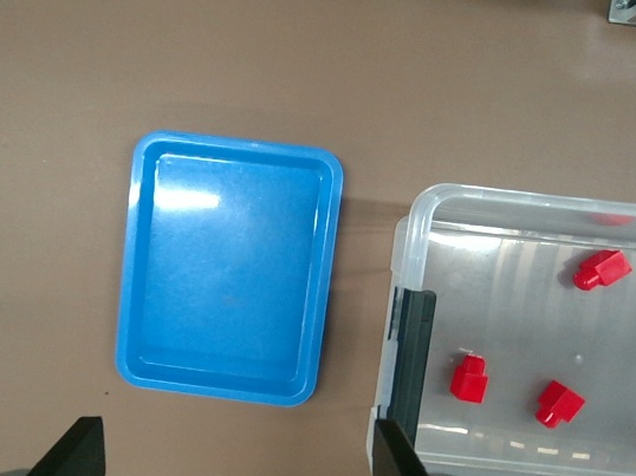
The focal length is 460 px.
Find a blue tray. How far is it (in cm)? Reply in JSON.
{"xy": [233, 217], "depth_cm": 60.2}
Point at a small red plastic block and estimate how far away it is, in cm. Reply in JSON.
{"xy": [562, 403], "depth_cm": 58.6}
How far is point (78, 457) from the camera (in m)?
0.130
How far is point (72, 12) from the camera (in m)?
0.582
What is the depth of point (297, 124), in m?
0.589
